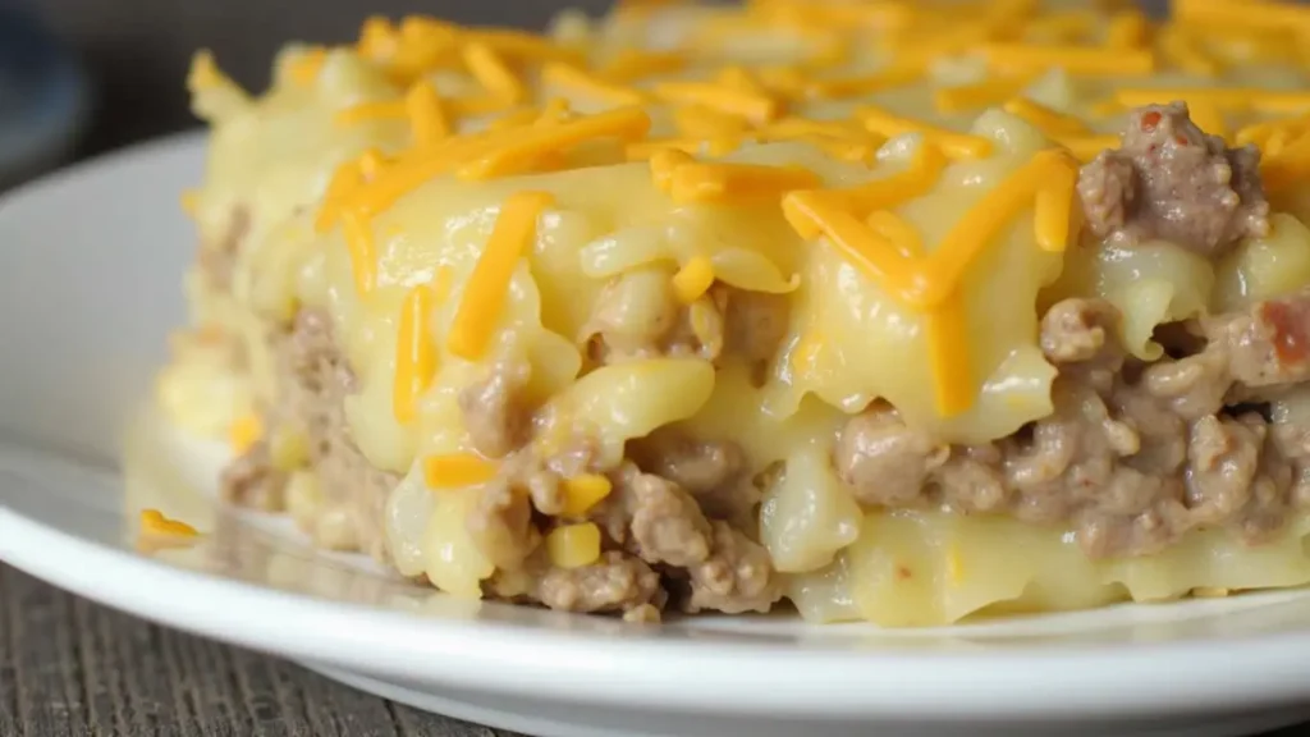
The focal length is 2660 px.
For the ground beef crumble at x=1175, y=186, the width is 0.7 in.
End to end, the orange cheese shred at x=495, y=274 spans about 0.6 in.
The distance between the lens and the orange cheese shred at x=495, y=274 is 9.4 in.
